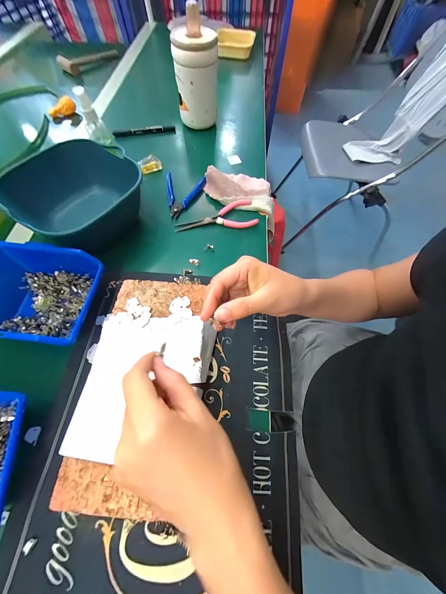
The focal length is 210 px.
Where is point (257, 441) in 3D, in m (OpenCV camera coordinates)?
(0.039, 0.162, 0.240)

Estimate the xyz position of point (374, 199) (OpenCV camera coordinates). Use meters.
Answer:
(0.632, -0.407, 0.888)

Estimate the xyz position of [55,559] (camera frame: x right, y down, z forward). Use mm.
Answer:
(-156, 244, 198)

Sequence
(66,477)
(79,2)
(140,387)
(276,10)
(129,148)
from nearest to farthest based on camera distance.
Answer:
(140,387), (66,477), (129,148), (79,2), (276,10)

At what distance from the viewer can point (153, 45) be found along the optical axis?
84.6 centimetres

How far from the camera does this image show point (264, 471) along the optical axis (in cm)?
22.9

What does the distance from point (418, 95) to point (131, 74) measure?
4.232 ft

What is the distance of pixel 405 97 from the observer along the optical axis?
1.026 meters

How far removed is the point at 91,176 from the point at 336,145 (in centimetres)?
136.9

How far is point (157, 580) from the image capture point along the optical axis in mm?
193

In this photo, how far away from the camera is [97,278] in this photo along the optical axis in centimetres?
28.8

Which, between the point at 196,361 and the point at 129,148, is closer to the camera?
the point at 196,361

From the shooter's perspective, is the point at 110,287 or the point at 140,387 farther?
the point at 110,287

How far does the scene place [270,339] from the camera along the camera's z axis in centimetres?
28.9

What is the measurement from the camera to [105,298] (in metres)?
0.307

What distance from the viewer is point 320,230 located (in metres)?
1.148

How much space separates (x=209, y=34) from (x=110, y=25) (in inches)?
53.45

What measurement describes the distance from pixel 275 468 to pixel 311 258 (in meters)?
1.271

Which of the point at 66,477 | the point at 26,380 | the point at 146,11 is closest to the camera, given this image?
the point at 66,477

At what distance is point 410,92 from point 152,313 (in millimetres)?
1563

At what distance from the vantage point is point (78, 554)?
0.662 ft

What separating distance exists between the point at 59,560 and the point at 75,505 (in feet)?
0.250

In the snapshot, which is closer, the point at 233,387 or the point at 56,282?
the point at 233,387
